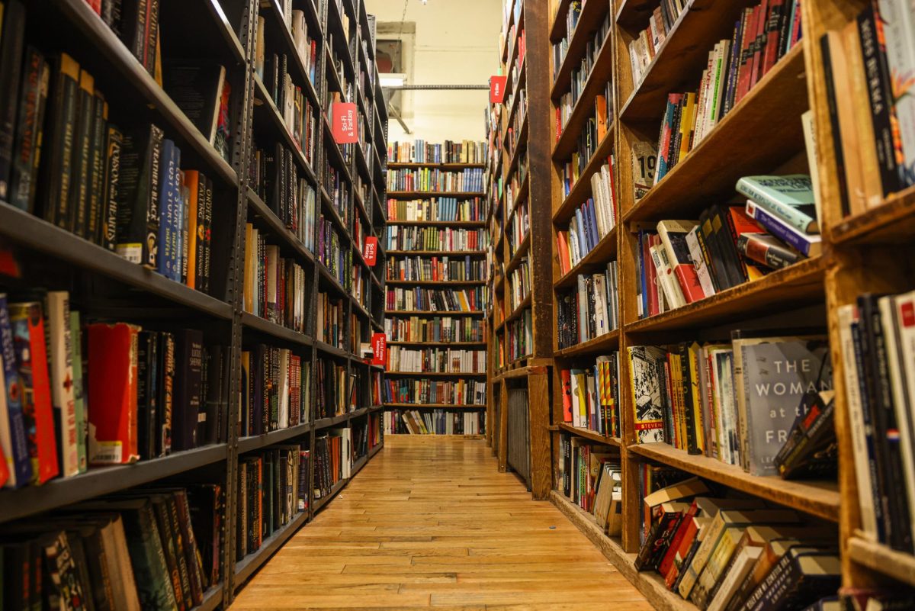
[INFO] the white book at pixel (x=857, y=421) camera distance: 77.8 centimeters.
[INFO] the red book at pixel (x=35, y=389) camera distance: 84.2 centimeters.
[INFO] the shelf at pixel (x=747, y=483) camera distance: 101.7 centimeters.
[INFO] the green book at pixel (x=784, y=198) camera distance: 102.3 centimeters.
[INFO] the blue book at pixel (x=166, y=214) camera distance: 116.2 centimeters.
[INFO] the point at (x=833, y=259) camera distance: 83.4 centimeters.
